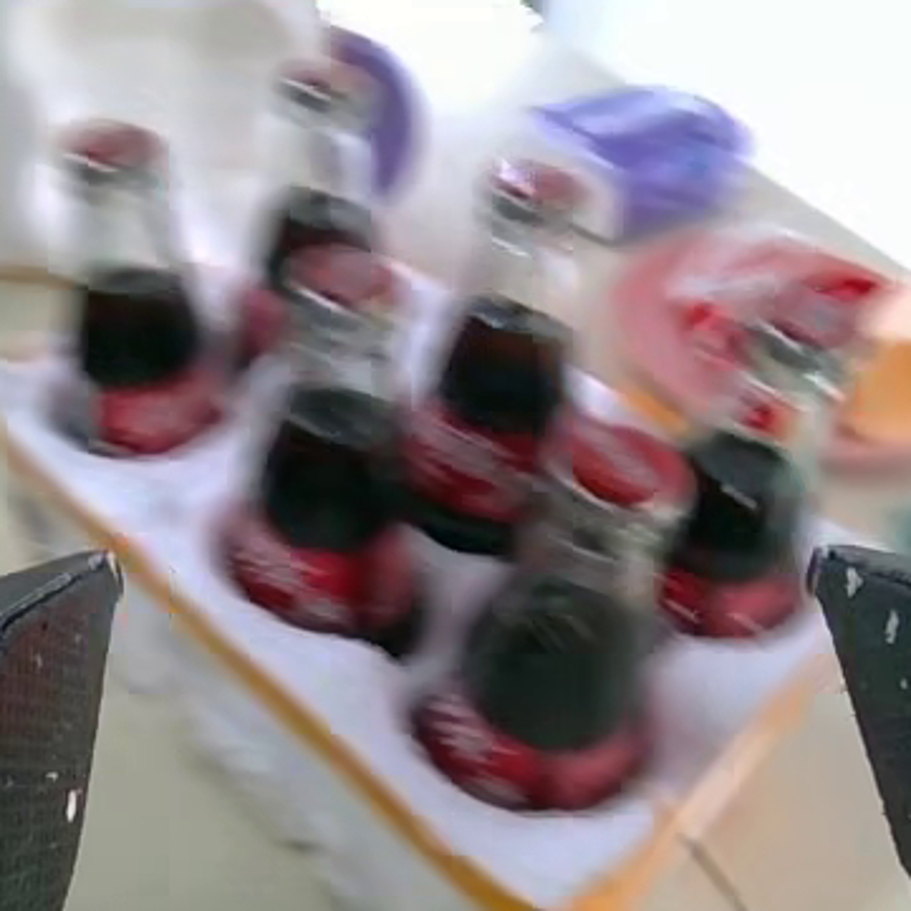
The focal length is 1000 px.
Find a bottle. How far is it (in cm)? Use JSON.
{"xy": [478, 432], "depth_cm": 30.7}
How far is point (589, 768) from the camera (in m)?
0.238
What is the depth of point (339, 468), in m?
0.258
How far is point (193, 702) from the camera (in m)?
0.319
